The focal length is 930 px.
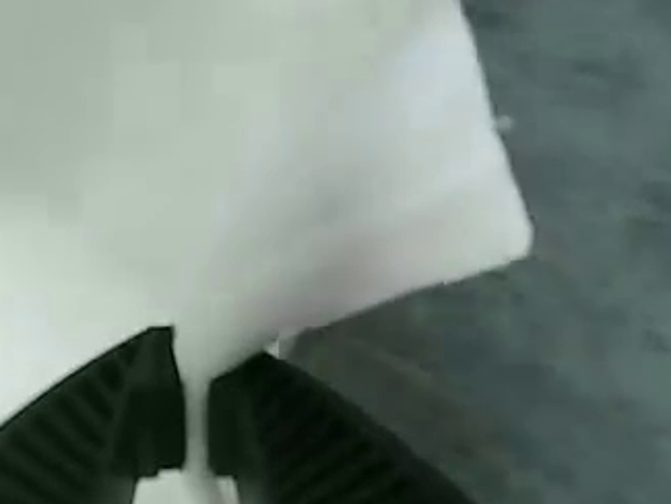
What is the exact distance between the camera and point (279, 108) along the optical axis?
14.0 cm

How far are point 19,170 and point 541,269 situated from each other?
0.09 m

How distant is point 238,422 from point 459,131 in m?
0.06

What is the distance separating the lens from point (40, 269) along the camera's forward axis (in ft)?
0.49

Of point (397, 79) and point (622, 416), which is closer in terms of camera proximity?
point (397, 79)

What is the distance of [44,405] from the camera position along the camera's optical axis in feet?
0.36

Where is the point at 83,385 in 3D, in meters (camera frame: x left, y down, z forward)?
(0.032, 0.017, 0.116)

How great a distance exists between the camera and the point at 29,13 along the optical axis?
5.63 inches

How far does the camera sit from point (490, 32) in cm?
14.4

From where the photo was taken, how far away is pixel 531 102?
14.9 centimetres

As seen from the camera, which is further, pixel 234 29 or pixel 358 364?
pixel 358 364

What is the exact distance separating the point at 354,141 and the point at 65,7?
0.05m

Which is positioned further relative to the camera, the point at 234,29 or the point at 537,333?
the point at 537,333

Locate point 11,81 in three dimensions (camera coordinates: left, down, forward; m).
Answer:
(0.053, -0.028, 0.146)

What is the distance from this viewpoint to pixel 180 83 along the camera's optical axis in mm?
138

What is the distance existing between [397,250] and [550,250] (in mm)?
27

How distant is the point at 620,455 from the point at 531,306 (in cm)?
3.2

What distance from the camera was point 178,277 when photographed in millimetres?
148

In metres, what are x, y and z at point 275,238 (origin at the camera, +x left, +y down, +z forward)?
(0.009, -0.002, 0.146)

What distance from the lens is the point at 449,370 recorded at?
0.539 feet

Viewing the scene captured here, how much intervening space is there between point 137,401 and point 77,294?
0.130 ft
